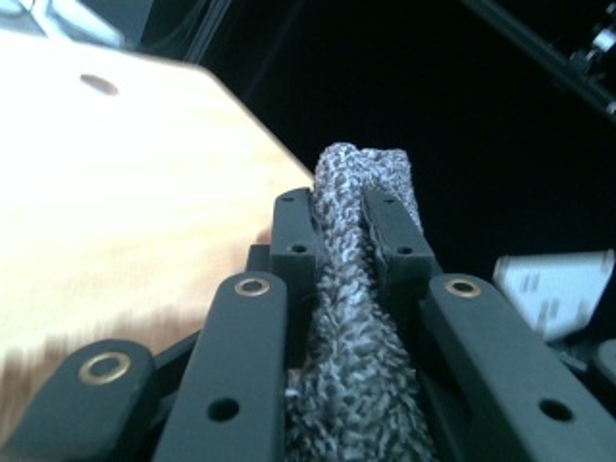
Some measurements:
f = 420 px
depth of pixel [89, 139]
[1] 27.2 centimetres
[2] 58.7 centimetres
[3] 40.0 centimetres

3

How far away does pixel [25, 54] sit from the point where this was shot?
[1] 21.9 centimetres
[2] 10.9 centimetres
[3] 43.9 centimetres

3

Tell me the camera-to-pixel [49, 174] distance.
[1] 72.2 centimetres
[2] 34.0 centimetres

2

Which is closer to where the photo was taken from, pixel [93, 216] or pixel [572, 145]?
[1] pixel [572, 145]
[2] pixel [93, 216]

2

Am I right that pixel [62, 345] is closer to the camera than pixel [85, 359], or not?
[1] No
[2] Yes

1

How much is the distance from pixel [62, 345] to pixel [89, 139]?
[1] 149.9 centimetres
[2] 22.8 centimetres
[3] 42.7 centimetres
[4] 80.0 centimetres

2

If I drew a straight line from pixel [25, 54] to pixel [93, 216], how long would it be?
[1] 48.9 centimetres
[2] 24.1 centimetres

2

